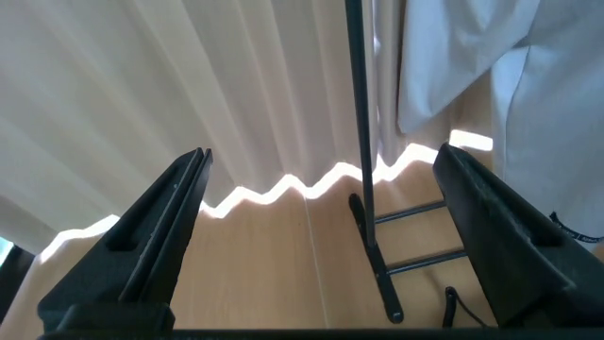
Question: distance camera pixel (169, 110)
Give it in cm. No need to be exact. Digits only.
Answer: 72

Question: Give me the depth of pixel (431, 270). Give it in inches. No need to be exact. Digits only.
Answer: 32

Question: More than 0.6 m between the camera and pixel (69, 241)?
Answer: yes

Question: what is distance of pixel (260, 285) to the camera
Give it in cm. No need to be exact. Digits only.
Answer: 87

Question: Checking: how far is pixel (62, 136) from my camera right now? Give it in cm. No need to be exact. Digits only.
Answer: 73

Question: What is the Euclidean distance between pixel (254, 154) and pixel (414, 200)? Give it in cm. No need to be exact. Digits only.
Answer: 50

